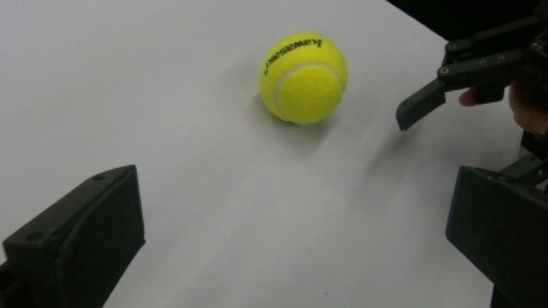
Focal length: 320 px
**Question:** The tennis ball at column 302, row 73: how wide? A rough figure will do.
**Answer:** Something like 6 cm.

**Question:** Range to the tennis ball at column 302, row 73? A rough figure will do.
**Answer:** About 21 cm from the camera.

